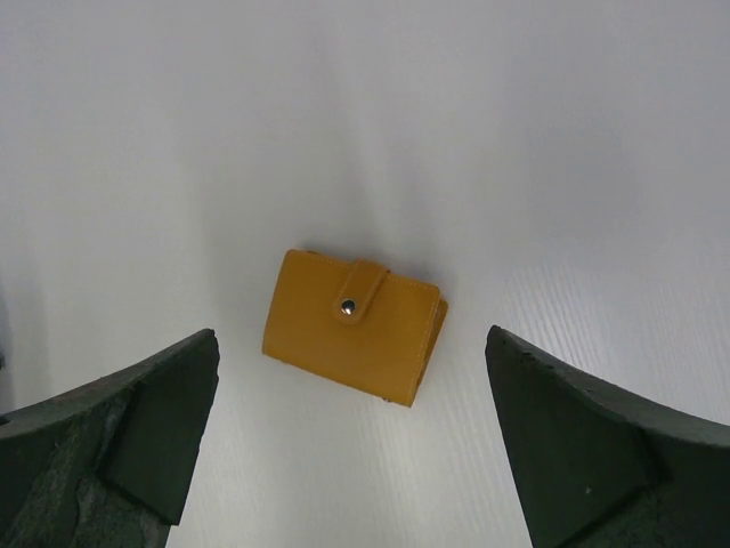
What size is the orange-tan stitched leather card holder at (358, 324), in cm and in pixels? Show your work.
Actual size ≈ 10.8 cm
Edge pixels: (275, 292), (432, 349)
Apparent size = √((432 - 275)² + (349 - 292)²) = 167 px
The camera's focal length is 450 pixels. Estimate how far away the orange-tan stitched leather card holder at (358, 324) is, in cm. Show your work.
Distance = focal length · actual size / apparent size = 450 · 10.8 / 167 = 29.1 cm
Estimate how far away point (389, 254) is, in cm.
29.7
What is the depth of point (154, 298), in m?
0.329
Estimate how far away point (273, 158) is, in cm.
31.5
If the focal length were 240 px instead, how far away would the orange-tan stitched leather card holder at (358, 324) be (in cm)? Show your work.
Distance = focal length · actual size / apparent size = 240 · 10.8 / 167 = 15.5 cm
